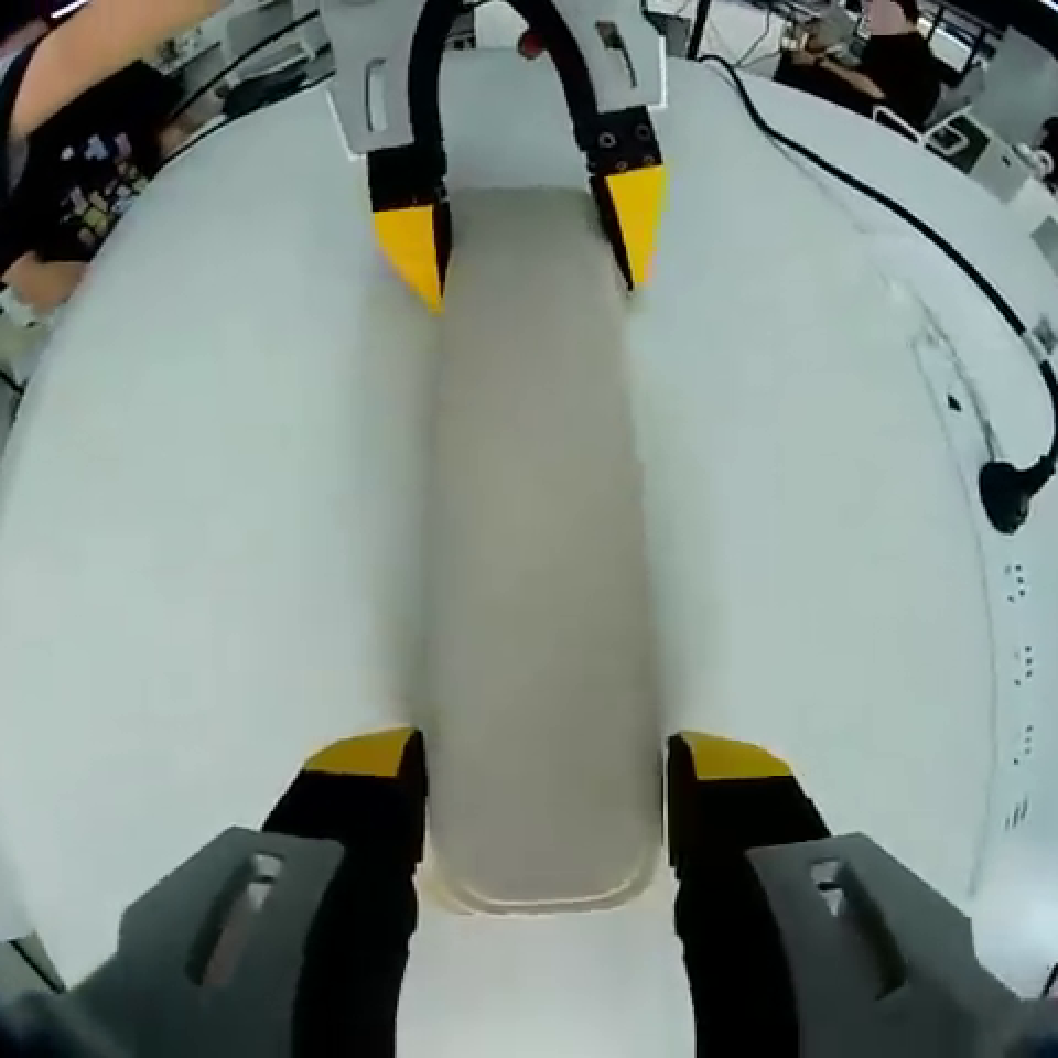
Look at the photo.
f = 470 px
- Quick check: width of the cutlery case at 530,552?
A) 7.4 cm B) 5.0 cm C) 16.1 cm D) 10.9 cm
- B
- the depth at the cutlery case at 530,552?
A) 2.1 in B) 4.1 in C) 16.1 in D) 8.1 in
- B
